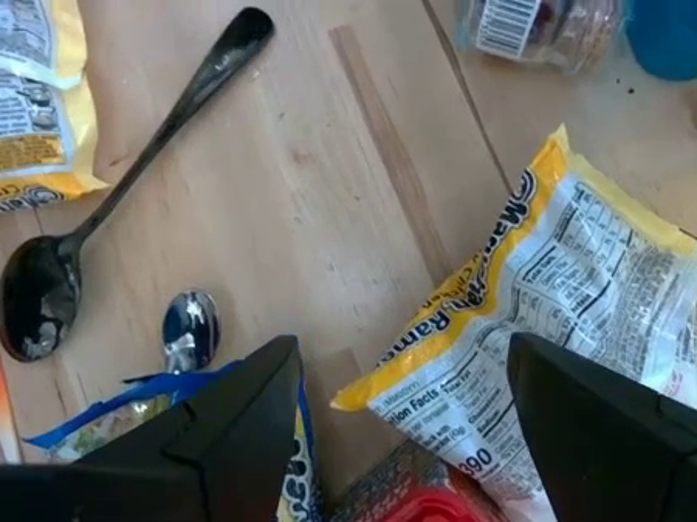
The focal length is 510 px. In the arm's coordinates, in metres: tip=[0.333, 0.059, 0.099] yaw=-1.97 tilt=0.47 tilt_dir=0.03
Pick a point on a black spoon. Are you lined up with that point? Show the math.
Black spoon: pixel (39, 279)
Spot straight below the gripper: (438, 340)
Error right in the image ≈ -0.183 m
Error up in the image ≈ 0.025 m
Image right, in the arm's axes = (cos(yaw), sin(yaw)) = (cos(-1.97), sin(-1.97)) = (-0.389, -0.921)
Image up, in the arm's axes = (-sin(yaw), cos(yaw)) = (0.921, -0.389)
Move = error right × image right + error up × image up = -0.183 × (-0.389, -0.921) + 0.025 × (0.921, -0.389) = (0.094, 0.159) m
Target = tip + move = (0.333, 0.059) + (0.094, 0.159) = (0.427, 0.218) m
Length of the move = √(0.094² + 0.159²) = 0.185 m
Lined up (within 0.02 m)? 0.185 ≥ 0.02, so no
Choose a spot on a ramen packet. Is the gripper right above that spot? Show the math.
Ramen packet: pixel (587, 276)
Spot straight below the gripper: (438, 340)
Error right in the image ≈ 0.049 m
Error up in the image ≈ 0.022 m
Image right, in the arm's axes = (cos(yaw), sin(yaw)) = (cos(-1.97), sin(-1.97)) = (-0.389, -0.921)
Image up, in the arm's axes = (-sin(yaw), cos(yaw)) = (0.921, -0.389)
Move = error right × image right + error up × image up = 0.049 × (-0.389, -0.921) + 0.022 × (0.921, -0.389) = (0.001, -0.054) m
Target = tip + move = (0.333, 0.059) + (0.001, -0.054) = (0.334, 0.005) m
Length of the move = √(0.001² + (-0.054)²) = 0.054 m
Lined up (within 0.02 m)? 0.054 ≥ 0.02, so no
